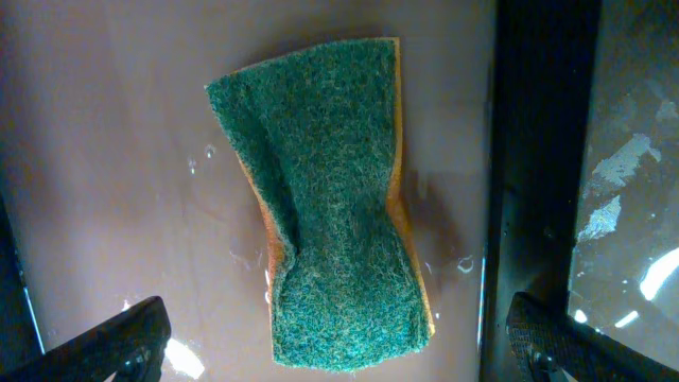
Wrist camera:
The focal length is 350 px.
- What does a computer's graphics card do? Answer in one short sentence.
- It processes and renders images for display on a screen.
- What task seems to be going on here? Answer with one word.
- Cleaning
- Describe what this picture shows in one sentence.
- A green and orange sponge, pinched in at the middle, lies on a shiny, wet-looking surface beside a dark strip, with dark gripper tips at the bottom corners.
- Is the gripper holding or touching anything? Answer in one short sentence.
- The gripper doesn't appear to be holding anything.
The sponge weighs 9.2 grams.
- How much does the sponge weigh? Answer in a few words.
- 9.2 grams
- does the sponge near <330, 202> sit closer to the lens than the point at <466, 337> does
Write 1 for yes and 0 for no.
- 1
